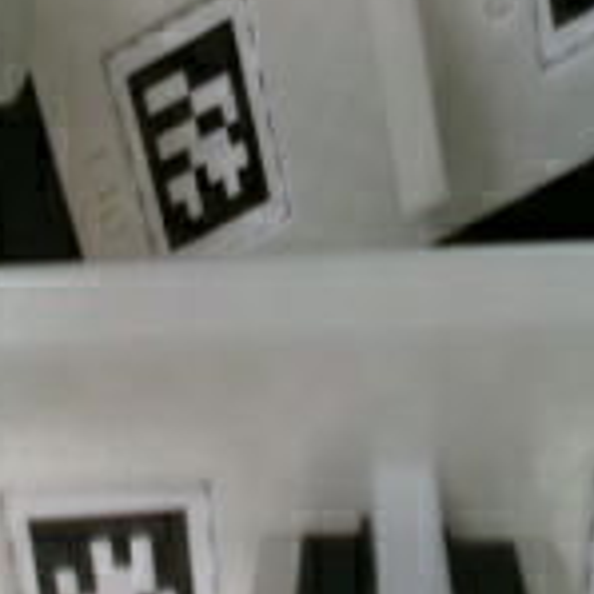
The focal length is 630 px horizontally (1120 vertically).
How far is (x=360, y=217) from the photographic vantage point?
0.116 meters

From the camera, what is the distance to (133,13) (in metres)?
0.112

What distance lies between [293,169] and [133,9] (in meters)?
0.031

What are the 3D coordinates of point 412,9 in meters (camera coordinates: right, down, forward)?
(0.017, -0.024, 0.090)

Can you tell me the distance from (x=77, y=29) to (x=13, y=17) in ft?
0.056

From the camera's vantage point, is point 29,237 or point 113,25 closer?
point 113,25

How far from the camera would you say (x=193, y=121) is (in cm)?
11.5

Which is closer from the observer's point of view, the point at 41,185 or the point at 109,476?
the point at 109,476

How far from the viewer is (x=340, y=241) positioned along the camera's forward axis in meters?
0.117

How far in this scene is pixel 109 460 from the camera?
73 millimetres

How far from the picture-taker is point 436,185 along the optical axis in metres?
0.095

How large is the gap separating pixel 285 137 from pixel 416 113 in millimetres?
29

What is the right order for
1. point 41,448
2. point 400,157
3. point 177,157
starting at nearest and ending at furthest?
point 41,448 → point 400,157 → point 177,157

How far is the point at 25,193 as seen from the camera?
13.3 cm

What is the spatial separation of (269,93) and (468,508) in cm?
5.9

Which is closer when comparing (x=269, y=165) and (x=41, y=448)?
(x=41, y=448)

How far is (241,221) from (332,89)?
0.022 metres

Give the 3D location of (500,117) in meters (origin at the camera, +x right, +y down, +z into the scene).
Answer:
(0.036, -0.018, 0.109)

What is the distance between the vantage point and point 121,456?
0.072 meters

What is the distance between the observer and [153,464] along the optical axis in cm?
7.2

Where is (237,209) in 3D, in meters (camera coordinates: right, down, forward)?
(-0.011, -0.009, 0.117)

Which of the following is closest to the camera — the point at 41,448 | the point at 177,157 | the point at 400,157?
the point at 41,448
